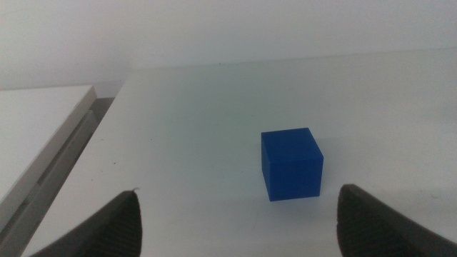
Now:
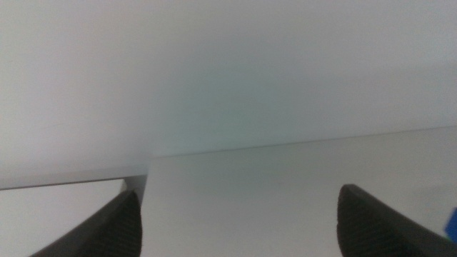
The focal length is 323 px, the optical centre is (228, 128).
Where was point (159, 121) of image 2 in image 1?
[141, 11]
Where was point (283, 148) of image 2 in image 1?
[294, 62]
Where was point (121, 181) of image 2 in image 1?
[89, 88]
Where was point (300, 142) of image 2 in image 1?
[316, 58]
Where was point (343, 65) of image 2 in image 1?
out of view
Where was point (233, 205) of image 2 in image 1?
[226, 107]
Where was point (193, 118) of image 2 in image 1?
[184, 10]
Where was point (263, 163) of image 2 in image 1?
[269, 73]
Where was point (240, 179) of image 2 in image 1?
[238, 86]
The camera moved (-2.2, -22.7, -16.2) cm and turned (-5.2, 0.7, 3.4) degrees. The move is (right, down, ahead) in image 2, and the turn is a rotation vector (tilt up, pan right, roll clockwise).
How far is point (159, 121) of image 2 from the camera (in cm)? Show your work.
In image 1: (141, 11)
Lens distortion: small
Corrected for the turn = (141, 11) rotated by (5.2, -0.7, -3.4) degrees = (125, -18)
Shift in y = -18 - 121 = -139 px
Pixels from centre = -18 - 128 = -146 px
Depth = (focal length * move down - pixels from centre * move ahead) / shift = (323 * (-22.7) - (-146) * (-16.2)) / (-139) = (-7332.1 - 2365.2) / (-139) = -9697.3 / (-139) = 69.8 cm
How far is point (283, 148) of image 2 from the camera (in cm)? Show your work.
In image 1: (294, 62)
Lens distortion: small
Corrected for the turn = (294, 62) rotated by (5.2, -0.7, -3.4) degrees = (286, 27)
Shift in y = 27 - 148 = -121 px
Pixels from centre = 27 - 128 = -101 px
Depth = (focal length * move down - pixels from centre * move ahead) / shift = (323 * (-22.7) - (-101) * (-16.2)) / (-121) = (-7332.1 - 1636.2) / (-121) = -8968.3 / (-121) = 74.1 cm
